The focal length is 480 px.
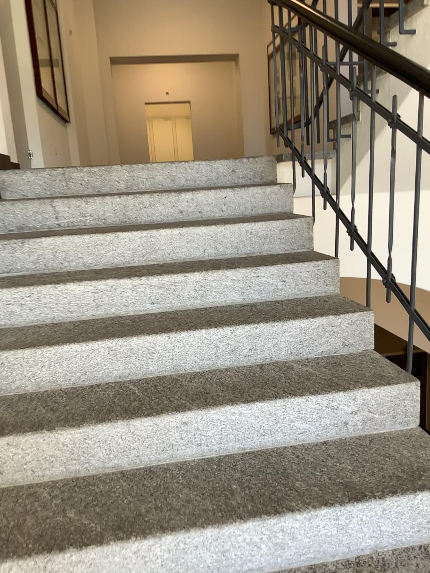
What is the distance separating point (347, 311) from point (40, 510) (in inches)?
47.7

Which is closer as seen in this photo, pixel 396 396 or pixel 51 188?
pixel 396 396

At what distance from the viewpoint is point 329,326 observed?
5.77ft

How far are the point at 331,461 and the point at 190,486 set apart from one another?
0.41 metres

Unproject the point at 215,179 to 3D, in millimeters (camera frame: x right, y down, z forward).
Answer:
(5, -569, 2680)

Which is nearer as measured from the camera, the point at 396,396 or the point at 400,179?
the point at 396,396

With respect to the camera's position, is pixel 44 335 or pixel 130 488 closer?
pixel 130 488

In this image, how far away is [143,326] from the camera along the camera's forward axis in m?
1.74

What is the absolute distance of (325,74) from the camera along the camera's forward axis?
2105 mm

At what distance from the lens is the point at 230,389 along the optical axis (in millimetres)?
1541

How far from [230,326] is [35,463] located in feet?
2.48

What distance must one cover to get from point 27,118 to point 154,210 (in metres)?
1.72

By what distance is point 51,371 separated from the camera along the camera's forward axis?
5.31ft

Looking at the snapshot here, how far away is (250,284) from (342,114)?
3.74ft

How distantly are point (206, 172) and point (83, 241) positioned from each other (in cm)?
89

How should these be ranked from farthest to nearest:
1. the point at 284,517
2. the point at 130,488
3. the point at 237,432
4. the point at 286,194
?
the point at 286,194
the point at 237,432
the point at 130,488
the point at 284,517

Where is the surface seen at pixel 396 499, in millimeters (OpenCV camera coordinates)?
(466, 560, 1218)

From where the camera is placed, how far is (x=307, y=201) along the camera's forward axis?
8.65 ft

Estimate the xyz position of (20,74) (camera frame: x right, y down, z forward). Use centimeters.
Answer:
(-136, -145, 335)

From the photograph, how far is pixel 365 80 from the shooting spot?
6.65 ft

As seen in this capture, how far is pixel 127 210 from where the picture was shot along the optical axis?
243cm

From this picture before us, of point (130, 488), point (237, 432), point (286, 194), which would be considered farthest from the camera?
point (286, 194)

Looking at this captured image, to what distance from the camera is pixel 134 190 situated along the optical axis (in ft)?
8.54
